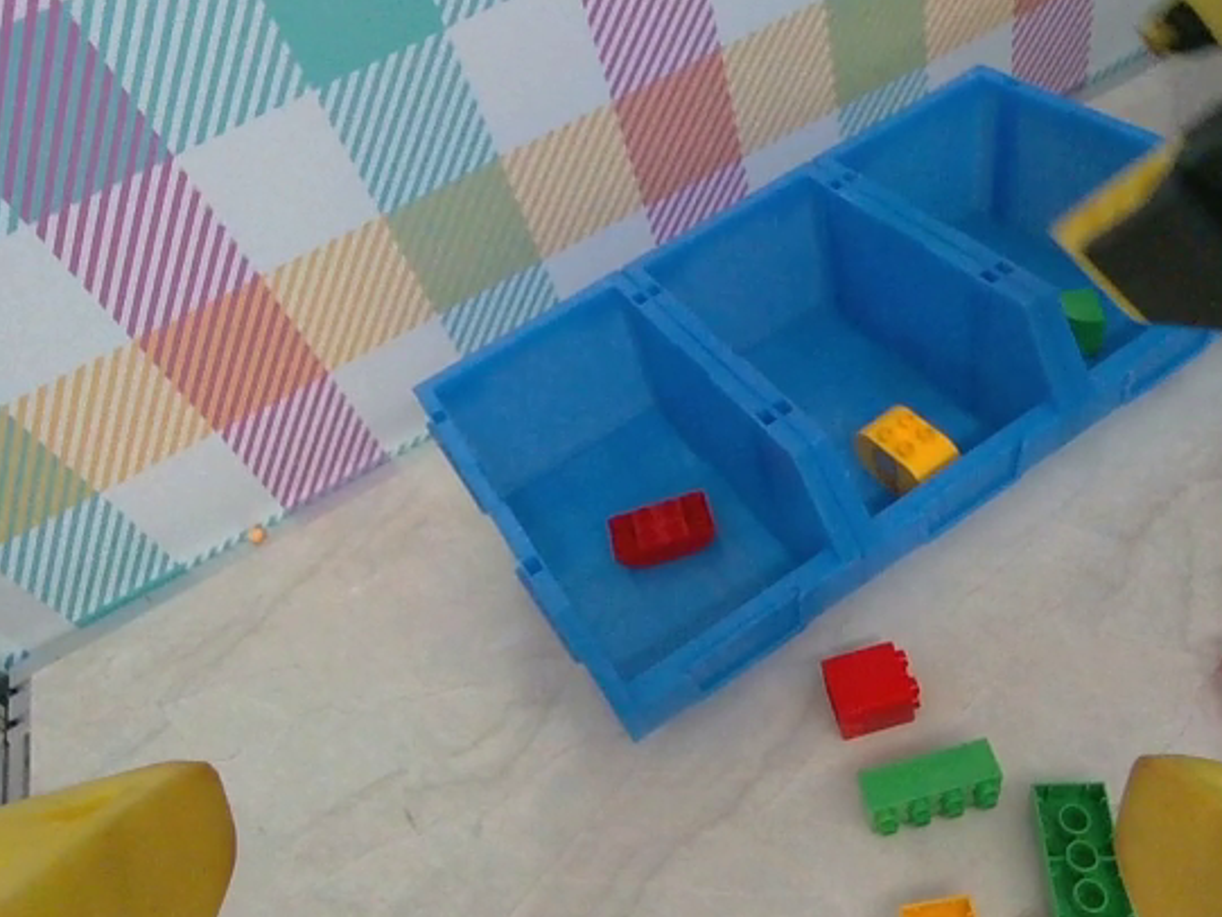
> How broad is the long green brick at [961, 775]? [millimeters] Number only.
28
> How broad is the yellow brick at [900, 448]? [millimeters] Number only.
46
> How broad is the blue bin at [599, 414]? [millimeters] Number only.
155
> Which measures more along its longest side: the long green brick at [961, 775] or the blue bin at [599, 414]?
blue bin
